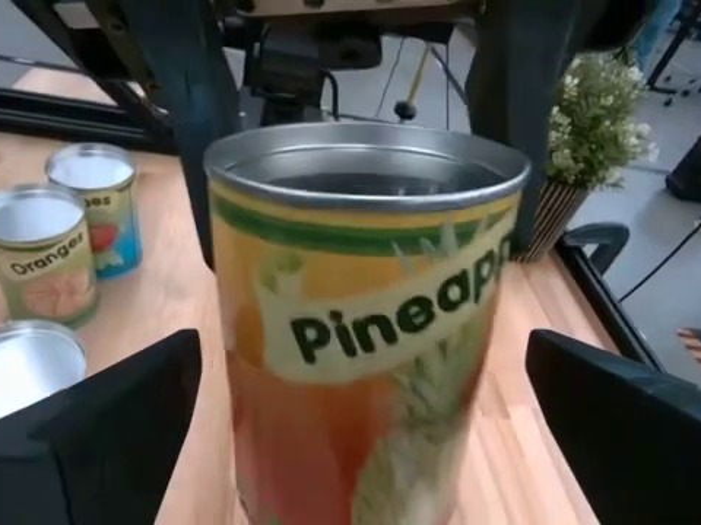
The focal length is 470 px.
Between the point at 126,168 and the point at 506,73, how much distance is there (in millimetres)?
345

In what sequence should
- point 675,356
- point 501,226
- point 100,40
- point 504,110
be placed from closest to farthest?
point 501,226 < point 504,110 < point 100,40 < point 675,356

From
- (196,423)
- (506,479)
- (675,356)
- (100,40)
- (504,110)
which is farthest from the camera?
(675,356)

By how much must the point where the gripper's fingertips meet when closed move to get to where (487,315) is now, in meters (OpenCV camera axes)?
(0.022, -0.008, -0.013)

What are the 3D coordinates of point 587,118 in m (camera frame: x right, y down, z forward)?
(0.227, -0.138, 0.462)

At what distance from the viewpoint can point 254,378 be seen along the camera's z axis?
9.3 cm

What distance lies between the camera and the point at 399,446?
9.3 cm

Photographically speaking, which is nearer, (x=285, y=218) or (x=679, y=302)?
(x=285, y=218)

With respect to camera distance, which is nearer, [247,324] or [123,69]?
[247,324]

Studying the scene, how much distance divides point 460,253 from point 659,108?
202.04 inches

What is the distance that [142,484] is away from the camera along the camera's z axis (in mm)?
77

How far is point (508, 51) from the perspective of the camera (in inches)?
4.53

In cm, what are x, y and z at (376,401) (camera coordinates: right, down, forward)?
(0.5, 2.6, 8.9)

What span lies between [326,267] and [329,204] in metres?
0.011

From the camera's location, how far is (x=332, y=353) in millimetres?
85

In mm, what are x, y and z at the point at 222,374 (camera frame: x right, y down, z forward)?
(-102, 89, 370)

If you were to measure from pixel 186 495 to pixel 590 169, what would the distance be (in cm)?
46.8

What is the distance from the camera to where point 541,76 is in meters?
0.115

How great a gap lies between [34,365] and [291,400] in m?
0.216

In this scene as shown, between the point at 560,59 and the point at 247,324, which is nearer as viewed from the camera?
the point at 247,324

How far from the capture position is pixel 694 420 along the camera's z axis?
0.067 m

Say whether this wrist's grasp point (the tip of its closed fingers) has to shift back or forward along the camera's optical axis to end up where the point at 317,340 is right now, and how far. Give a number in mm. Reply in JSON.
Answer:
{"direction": "back", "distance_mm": 25}

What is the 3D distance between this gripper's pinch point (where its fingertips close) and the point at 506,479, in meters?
0.315

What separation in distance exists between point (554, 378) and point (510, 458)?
1.052ft

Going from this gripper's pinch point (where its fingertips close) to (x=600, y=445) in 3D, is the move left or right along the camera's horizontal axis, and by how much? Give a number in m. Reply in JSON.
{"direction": "right", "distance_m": 0.040}

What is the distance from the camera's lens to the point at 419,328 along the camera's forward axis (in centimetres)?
8.6

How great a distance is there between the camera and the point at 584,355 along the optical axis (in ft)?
0.297
